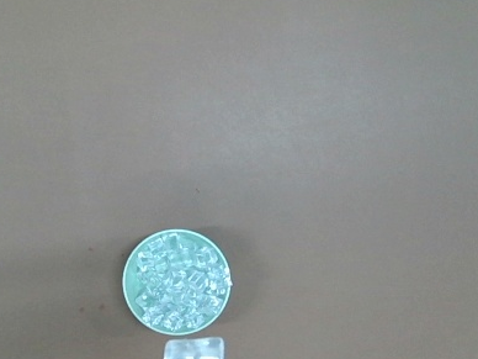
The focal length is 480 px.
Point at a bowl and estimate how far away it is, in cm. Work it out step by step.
Pixel: (178, 281)
Endpoints: (138, 320), (215, 243)
Size in pixels = sqrt((215 - 138)^2 + (320 - 243)^2) = 109 px
Real size: about 13.6 cm
Distance from the camera = focal length * real size / size in pixels = 480 * 13.6 / 109 = 59.9 cm
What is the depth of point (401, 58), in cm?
62.9
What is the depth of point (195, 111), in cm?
62.5
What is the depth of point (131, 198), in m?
0.633
